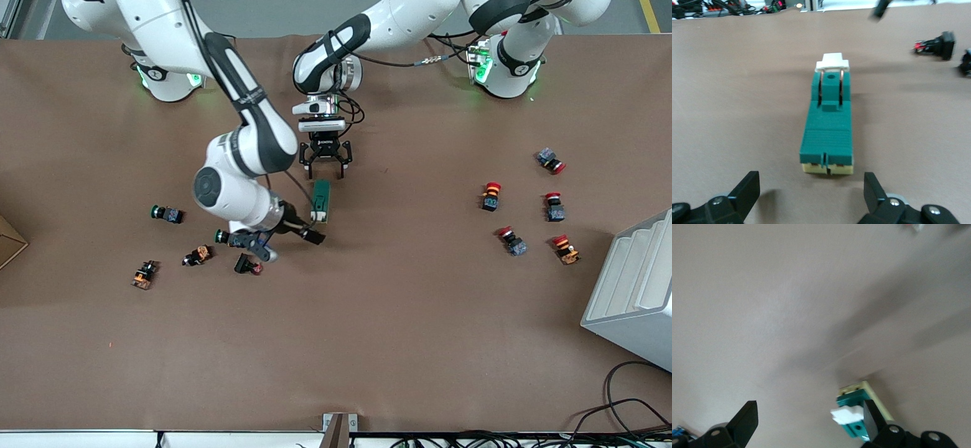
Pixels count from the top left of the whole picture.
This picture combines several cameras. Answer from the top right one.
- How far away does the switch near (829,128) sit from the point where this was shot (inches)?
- 6 in
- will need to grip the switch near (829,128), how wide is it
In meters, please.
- 0.04 m
